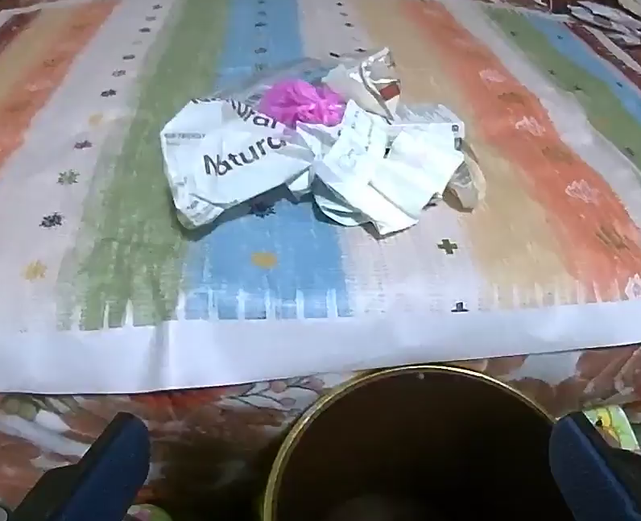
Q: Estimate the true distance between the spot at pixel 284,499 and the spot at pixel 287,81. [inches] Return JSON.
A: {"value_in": 14}
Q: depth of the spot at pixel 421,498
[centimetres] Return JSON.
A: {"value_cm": 53}
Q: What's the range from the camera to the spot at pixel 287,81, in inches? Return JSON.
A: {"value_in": 17}
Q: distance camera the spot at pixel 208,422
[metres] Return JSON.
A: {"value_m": 0.38}
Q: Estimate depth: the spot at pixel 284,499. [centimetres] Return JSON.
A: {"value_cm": 33}
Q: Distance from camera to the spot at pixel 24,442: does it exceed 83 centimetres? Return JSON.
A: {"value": false}
